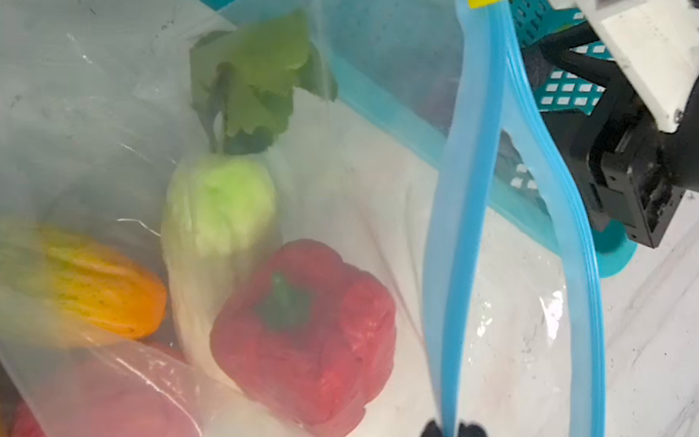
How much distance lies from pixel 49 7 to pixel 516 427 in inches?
14.36

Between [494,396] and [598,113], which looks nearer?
[598,113]

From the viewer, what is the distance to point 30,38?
0.258 metres

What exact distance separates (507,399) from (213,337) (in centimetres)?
22.6

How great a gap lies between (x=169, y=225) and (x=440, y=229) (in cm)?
17.1

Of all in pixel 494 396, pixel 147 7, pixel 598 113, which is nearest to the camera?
pixel 598 113

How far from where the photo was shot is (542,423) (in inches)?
15.58

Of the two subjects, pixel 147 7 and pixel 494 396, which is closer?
pixel 147 7

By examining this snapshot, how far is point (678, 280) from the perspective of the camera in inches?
18.31

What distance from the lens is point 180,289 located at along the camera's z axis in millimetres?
252

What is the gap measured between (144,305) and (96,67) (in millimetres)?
106

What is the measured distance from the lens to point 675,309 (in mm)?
463

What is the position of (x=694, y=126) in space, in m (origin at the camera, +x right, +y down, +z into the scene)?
(0.141, -0.034, 0.193)

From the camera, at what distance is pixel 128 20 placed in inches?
10.75

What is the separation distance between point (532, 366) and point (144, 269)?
0.891ft

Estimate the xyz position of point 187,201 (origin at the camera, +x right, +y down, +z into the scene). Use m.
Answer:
(-0.066, -0.008, 0.244)

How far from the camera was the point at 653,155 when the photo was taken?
204 millimetres

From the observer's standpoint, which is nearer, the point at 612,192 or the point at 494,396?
the point at 612,192

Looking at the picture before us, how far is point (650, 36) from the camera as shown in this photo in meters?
0.180

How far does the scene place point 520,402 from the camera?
0.385m

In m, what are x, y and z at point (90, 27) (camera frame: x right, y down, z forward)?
(-0.116, -0.084, 0.267)

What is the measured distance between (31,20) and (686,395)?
0.562 meters

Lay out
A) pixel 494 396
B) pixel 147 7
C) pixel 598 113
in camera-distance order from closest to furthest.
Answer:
pixel 598 113 < pixel 147 7 < pixel 494 396
